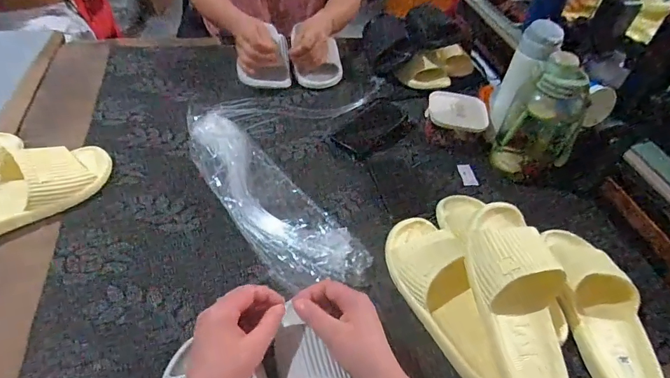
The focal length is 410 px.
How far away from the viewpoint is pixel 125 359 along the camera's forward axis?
0.468 meters

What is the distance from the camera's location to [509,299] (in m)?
0.568

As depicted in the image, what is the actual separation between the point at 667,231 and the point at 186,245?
70.1 cm

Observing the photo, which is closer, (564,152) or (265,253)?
(265,253)

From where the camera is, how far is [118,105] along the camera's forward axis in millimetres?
803

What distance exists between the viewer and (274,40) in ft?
2.889

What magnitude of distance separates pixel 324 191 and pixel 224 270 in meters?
0.214

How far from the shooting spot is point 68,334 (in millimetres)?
483

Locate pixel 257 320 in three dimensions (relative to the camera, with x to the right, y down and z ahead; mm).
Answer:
(-80, 135, 422)

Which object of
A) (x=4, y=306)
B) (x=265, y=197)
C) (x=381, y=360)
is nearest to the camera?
(x=381, y=360)

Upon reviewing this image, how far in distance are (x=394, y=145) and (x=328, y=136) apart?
0.418 feet

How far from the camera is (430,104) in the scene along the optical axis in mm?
804

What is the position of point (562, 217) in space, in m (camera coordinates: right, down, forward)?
(0.402, 0.050, 0.734)

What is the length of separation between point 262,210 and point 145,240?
169mm

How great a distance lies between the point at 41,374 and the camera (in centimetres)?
44.7

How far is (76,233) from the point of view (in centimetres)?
58.1

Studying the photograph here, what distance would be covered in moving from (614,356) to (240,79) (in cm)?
79.9

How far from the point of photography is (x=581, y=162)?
734 mm

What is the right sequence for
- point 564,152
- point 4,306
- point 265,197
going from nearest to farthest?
1. point 4,306
2. point 265,197
3. point 564,152

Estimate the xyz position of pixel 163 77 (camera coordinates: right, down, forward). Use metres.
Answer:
(-0.365, -0.236, 0.883)

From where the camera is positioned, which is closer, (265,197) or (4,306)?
(4,306)

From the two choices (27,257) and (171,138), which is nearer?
(27,257)

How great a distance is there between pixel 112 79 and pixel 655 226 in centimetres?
100.7
